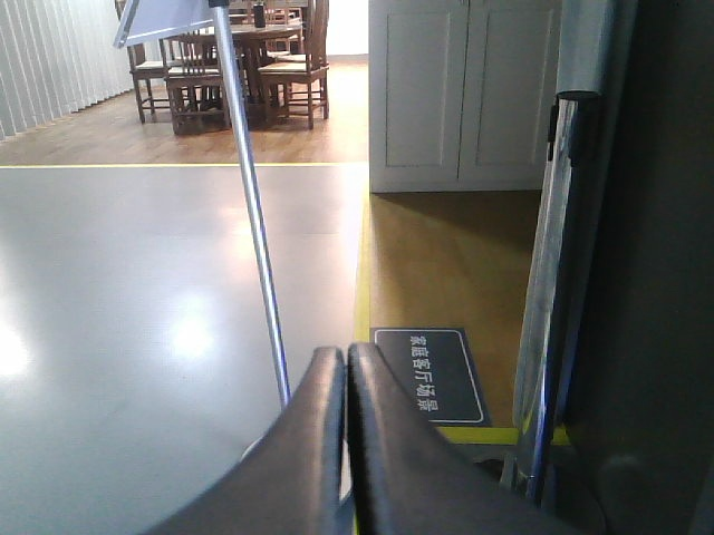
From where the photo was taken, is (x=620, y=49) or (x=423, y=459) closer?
(x=423, y=459)

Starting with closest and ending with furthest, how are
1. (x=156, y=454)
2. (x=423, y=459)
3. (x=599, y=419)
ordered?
(x=423, y=459) → (x=599, y=419) → (x=156, y=454)

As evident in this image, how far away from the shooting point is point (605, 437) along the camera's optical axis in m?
0.994

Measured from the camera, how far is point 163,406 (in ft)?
5.049

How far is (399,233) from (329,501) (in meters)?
2.470

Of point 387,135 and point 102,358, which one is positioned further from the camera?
point 387,135

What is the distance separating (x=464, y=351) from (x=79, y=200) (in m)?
2.325

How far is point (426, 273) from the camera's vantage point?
214.9cm

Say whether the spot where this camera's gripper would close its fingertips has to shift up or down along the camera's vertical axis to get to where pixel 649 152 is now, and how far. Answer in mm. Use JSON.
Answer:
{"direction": "up", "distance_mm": 168}

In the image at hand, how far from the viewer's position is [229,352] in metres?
1.755

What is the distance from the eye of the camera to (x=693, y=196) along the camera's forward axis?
76.6cm

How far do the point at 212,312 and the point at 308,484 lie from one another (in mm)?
1974

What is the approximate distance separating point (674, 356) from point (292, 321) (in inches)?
49.50

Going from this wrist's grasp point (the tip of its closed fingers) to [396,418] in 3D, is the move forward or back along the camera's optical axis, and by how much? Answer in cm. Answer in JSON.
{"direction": "back", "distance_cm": 3.5}

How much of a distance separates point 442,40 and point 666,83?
201.5cm

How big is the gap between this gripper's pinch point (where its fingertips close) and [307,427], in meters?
0.038

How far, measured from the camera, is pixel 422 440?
0.079 meters

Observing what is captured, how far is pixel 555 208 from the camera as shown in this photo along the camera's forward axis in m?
0.947

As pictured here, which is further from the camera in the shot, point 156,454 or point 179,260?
point 179,260

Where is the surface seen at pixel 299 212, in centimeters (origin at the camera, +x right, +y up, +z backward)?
(-22.8, 15.5, -276.2)

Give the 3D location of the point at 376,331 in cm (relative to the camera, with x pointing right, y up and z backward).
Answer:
(10.3, -28.9, -179.4)

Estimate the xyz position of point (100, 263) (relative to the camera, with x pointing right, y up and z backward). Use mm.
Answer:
(-1042, -88, -2365)

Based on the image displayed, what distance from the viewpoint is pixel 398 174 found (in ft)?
9.808

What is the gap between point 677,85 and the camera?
30.91 inches

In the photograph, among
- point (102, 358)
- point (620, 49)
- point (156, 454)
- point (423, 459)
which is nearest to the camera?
point (423, 459)

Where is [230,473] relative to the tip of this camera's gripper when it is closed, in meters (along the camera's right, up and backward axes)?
(-0.015, 0.000, 0.049)

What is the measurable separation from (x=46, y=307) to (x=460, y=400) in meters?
1.547
